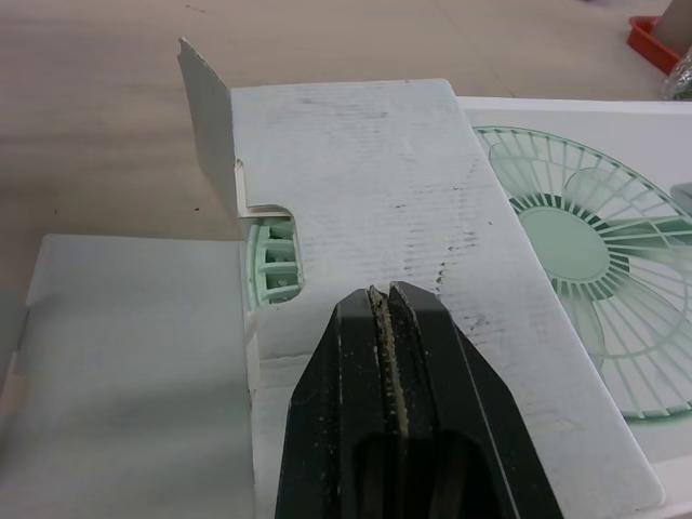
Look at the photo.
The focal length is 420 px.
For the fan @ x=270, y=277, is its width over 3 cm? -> no
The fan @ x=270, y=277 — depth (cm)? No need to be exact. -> Estimated at 11 cm.
